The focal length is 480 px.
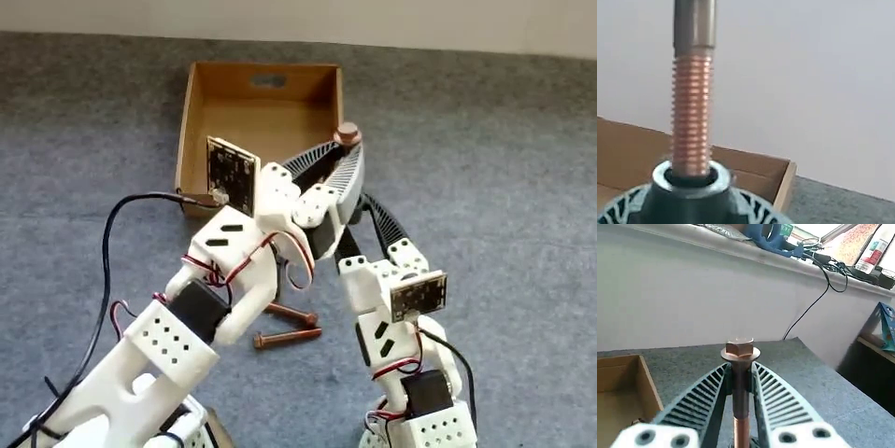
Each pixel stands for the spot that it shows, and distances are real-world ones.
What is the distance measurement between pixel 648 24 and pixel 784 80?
0.148 m

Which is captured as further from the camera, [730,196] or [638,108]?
[638,108]

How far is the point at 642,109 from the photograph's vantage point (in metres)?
0.514

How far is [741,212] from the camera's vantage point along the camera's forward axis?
113mm

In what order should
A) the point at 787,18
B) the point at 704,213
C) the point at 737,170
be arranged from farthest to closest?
1. the point at 787,18
2. the point at 737,170
3. the point at 704,213

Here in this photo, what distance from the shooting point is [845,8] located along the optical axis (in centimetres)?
42.5

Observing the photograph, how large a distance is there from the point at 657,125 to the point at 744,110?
0.100m

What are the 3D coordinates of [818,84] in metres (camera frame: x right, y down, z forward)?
(0.068, -0.026, 0.453)

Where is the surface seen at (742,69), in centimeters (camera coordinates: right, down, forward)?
(-0.4, -4.2, 46.9)

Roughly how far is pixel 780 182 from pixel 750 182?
23mm

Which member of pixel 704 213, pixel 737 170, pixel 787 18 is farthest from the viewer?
pixel 787 18

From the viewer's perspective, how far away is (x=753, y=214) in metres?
0.113

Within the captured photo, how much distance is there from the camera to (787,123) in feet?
1.552

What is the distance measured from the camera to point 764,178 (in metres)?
0.369

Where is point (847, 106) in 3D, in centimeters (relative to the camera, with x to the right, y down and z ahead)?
(9.5, -0.5, 45.2)

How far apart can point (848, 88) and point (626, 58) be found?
22.9cm

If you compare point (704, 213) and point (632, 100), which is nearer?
point (704, 213)

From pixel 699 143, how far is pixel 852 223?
0.337 metres

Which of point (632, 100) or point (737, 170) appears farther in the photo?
point (632, 100)

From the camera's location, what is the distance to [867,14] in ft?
1.383

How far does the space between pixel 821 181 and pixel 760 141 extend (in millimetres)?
72

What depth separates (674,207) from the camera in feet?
0.359

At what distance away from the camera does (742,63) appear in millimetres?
467
